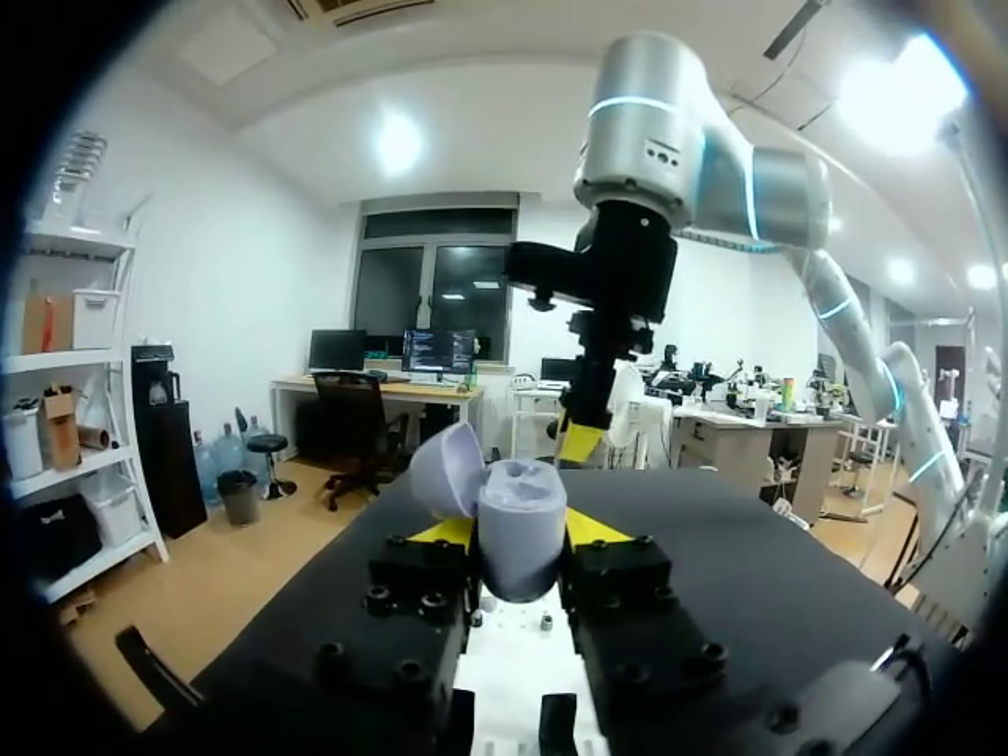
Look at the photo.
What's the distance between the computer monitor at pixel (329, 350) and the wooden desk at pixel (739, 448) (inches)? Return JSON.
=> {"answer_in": 116.5}
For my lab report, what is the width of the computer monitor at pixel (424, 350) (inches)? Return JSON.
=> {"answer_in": 13.1}
